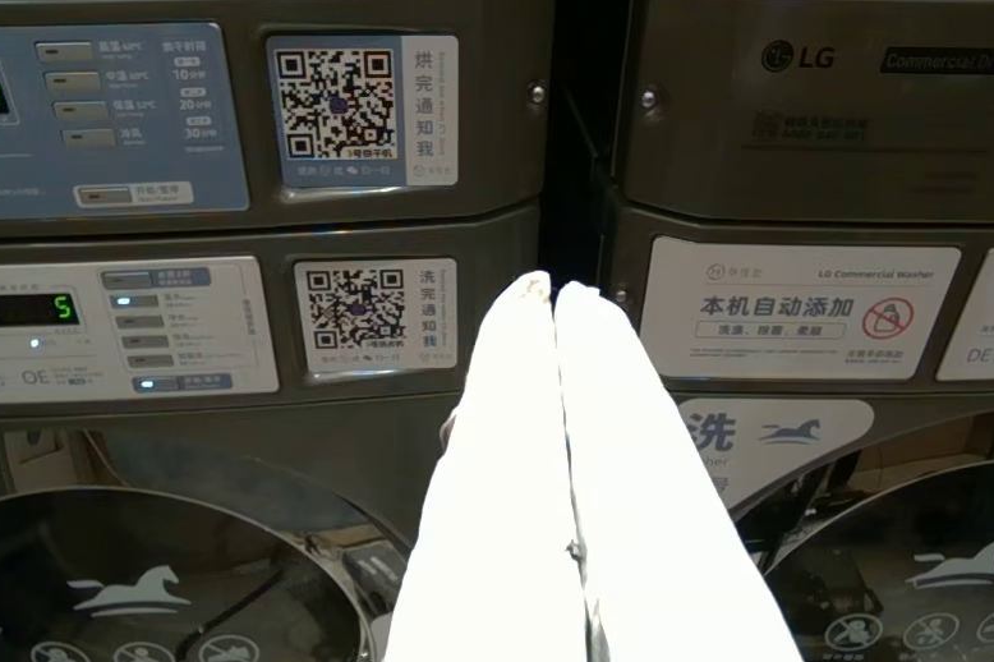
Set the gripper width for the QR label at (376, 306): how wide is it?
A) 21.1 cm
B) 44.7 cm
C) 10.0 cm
C) 10.0 cm

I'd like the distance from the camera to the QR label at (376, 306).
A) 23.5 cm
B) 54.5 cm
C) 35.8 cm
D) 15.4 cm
B) 54.5 cm

